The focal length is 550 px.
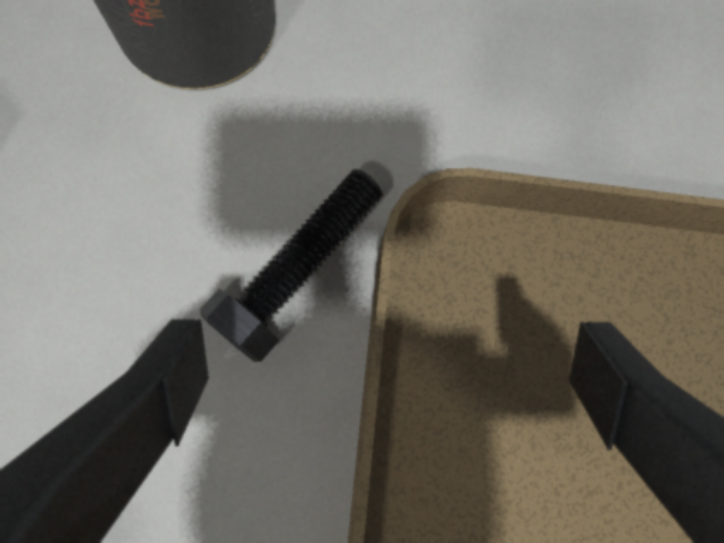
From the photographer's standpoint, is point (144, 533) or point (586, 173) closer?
point (144, 533)

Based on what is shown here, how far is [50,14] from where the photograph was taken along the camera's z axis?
0.759 ft

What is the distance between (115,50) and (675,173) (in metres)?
0.24

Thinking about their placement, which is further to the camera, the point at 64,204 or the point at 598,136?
the point at 598,136

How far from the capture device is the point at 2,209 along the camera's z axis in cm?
21.1

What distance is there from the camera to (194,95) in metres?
0.23

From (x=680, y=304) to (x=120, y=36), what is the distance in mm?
235

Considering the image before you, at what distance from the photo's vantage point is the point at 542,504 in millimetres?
195

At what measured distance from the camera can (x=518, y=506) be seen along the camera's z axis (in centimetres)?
19.4

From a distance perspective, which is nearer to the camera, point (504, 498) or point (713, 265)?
point (504, 498)

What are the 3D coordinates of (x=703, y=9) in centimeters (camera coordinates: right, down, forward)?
(15.7, -12.0, 25.3)

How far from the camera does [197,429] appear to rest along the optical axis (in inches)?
7.73

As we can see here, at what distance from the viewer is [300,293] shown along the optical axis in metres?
0.21

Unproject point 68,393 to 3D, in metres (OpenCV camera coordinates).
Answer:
(-0.105, 0.044, 0.196)

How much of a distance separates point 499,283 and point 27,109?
20.0 centimetres

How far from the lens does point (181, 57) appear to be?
20.2 centimetres

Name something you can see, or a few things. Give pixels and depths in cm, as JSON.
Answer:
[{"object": "tray", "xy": [508, 352], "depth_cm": 20.7}, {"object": "bolt", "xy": [290, 267], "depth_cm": 19.3}]

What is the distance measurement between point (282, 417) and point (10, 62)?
0.595 feet
